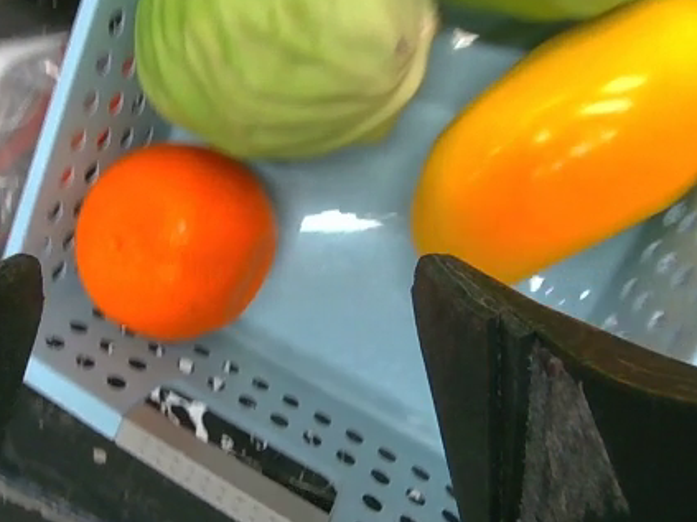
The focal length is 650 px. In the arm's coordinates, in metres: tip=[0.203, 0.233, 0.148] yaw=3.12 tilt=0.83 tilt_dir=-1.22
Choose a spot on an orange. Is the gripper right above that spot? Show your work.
Orange: pixel (175, 231)
Where the gripper would land: (353, 197)
Offset right in the picture ≈ -0.047 m
Offset up in the picture ≈ -0.005 m
Picture right, in the arm's axes = (cos(yaw), sin(yaw)) = (cos(3.12), sin(3.12)) = (-1.000, 0.022)
Picture up, in the arm's axes = (-sin(yaw), cos(yaw)) = (-0.022, -1.000)
Move = offset right · picture right + offset up · picture up = -0.047 · (-1.000, 0.022) + (-0.005) · (-0.022, -1.000) = (0.047, 0.004) m
Target = tip + move = (0.203, 0.233) + (0.047, 0.004) = (0.250, 0.237) m
Length of the move = √(0.047² + 0.004²) = 0.047 m
Lined up (within 0.02 m)? 0.047 ≥ 0.02, so no
